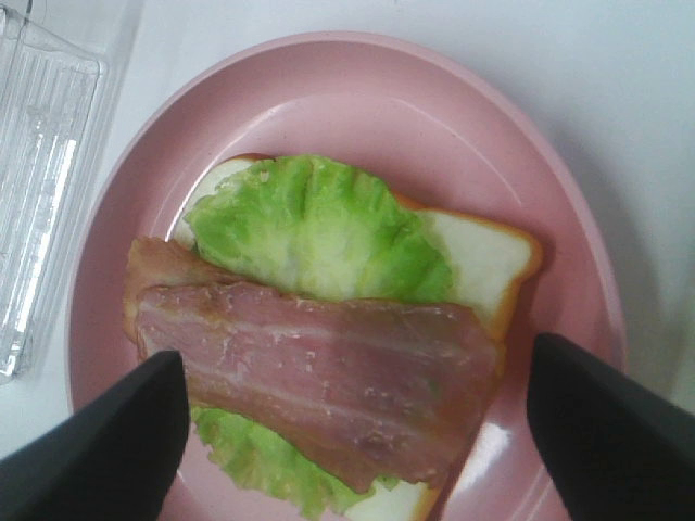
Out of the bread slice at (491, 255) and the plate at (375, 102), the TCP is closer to the bread slice.
